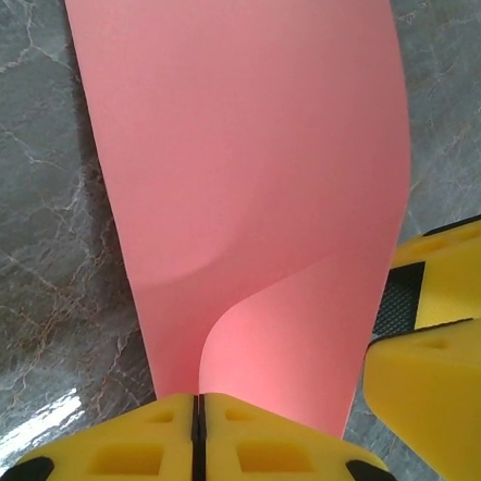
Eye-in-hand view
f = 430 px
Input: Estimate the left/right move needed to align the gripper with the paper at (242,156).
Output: Right: 1.4 centimetres
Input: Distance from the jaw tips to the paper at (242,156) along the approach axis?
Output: 6.9 centimetres
